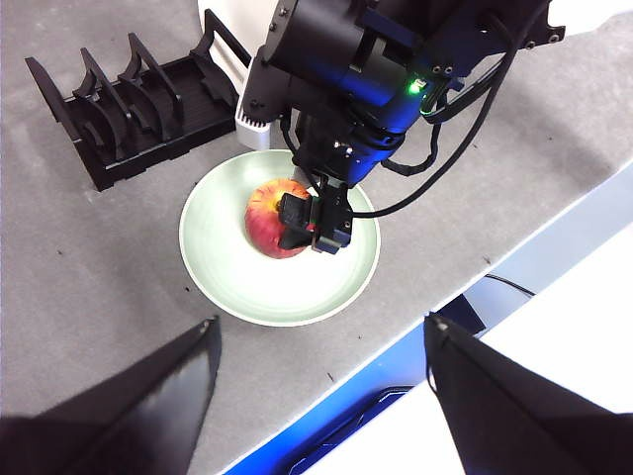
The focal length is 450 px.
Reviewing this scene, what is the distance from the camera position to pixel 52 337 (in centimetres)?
39.4

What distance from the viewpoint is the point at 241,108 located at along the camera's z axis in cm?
32.4

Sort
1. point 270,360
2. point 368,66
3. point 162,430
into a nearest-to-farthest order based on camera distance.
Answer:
point 162,430
point 368,66
point 270,360

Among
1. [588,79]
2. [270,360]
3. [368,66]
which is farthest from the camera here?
[588,79]

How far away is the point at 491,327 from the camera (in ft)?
1.554

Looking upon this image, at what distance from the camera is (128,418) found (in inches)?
3.14

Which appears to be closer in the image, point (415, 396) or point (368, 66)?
point (368, 66)

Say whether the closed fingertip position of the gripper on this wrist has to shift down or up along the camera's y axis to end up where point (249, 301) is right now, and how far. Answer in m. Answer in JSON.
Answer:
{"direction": "down", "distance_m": 0.033}

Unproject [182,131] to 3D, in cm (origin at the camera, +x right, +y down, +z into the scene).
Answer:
(-15.2, -11.5, 48.4)

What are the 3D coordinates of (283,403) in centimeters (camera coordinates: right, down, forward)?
(-3.6, 14.6, 39.9)

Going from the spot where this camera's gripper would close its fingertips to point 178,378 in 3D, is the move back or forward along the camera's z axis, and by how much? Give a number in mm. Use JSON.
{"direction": "back", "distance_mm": 33}

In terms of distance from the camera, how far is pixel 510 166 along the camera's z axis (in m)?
0.565

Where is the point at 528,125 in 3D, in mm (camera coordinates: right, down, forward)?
(273, -151, 603)

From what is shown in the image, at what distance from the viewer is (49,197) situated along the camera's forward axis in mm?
453

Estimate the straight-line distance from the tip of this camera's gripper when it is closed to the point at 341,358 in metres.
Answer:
0.305

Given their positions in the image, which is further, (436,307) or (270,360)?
(436,307)

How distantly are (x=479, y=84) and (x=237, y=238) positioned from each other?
27.2 centimetres

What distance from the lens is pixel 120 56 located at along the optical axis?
1.808ft

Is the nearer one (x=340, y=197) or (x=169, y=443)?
(x=169, y=443)

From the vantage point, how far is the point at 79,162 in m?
0.477

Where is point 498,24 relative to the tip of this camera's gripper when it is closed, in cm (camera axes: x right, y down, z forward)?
(9.4, -14.2, 11.0)

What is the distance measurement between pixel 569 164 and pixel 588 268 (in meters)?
0.146

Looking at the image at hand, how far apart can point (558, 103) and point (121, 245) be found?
0.591 meters

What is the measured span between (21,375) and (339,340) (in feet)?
0.901

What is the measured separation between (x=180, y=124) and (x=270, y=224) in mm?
166

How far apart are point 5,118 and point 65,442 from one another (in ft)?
1.794

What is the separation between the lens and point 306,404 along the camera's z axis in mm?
401
